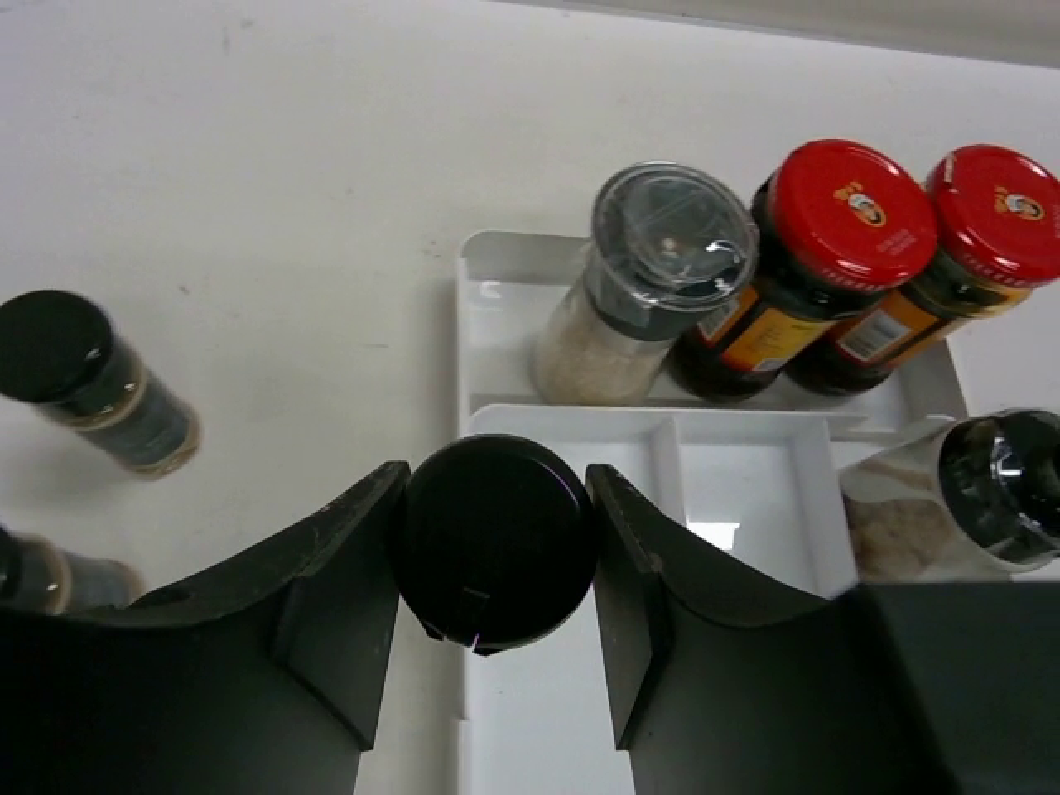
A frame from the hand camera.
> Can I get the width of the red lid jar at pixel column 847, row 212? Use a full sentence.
To fit around the red lid jar at pixel column 847, row 212, the fingers should spread 6.5 cm.
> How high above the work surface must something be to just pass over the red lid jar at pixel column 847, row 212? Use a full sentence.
The top of the red lid jar at pixel column 847, row 212 is 13.8 cm above the work surface.
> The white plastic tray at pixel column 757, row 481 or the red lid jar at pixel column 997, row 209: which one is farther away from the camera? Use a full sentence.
Comparing how far the white plastic tray at pixel column 757, row 481 and the red lid jar at pixel column 997, row 209 are from the camera, the farther is the white plastic tray.
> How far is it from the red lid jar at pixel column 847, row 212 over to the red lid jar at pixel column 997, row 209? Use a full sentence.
The estimated distance from the red lid jar at pixel column 997, row 209 to the red lid jar at pixel column 847, row 212 is 6.7 cm.
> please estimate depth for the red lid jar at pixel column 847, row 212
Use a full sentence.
The z-distance from the camera to the red lid jar at pixel column 847, row 212 is 24.2 cm.
